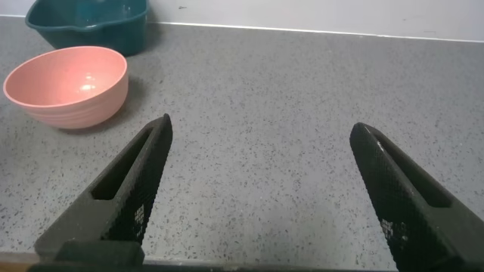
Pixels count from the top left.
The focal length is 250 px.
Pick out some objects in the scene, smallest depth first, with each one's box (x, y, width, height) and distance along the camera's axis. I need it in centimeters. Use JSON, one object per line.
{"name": "pink bowl", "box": [4, 46, 124, 82], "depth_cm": 38.0}
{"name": "teal plastic container", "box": [26, 0, 122, 56], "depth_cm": 42.7}

